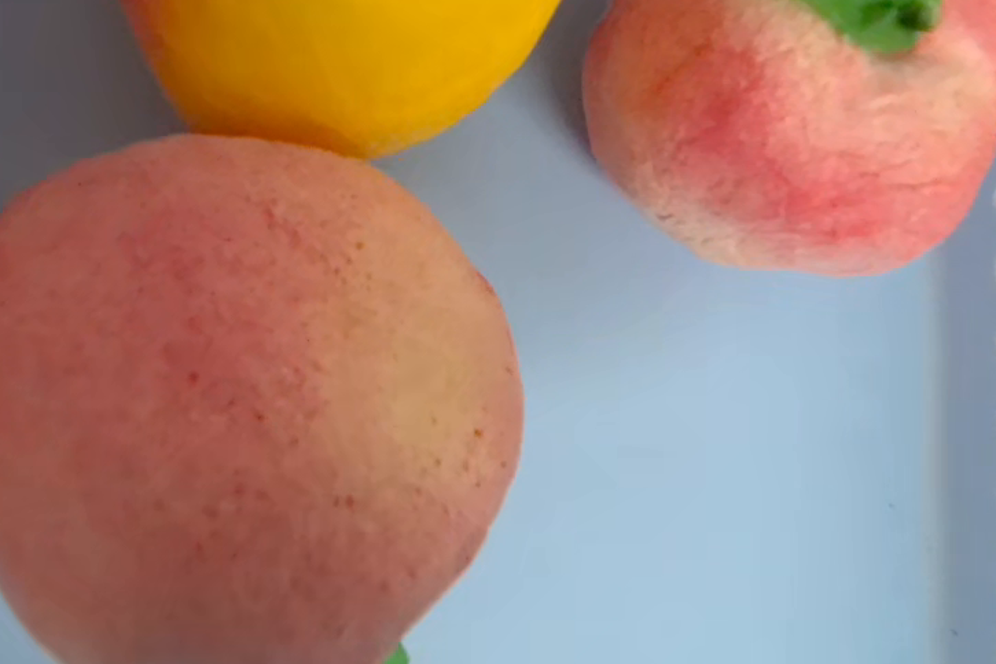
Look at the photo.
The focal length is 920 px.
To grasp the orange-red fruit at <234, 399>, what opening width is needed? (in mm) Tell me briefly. Somewhere near 64 millimeters.
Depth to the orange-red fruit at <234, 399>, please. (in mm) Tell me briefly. Estimated at 94 millimeters.
